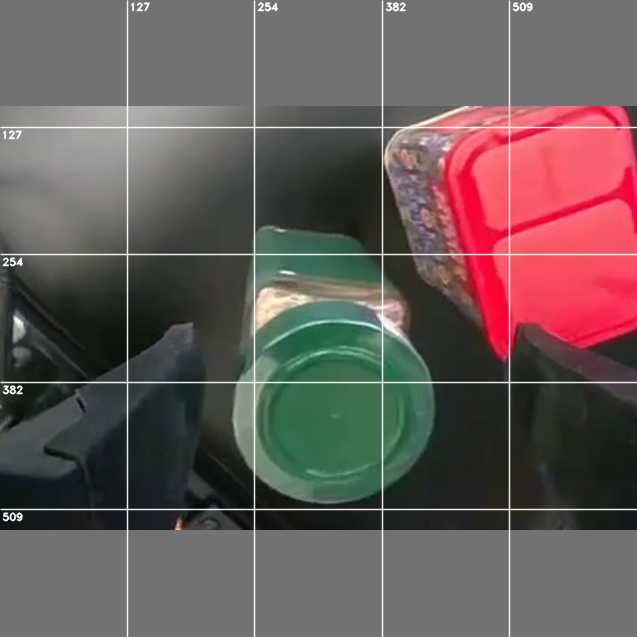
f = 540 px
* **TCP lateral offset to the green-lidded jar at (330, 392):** 0.005 meters to the left
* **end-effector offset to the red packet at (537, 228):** 0.050 meters to the right, 0.015 meters up, 0.039 meters forward
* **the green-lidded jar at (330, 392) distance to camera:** 0.112 meters
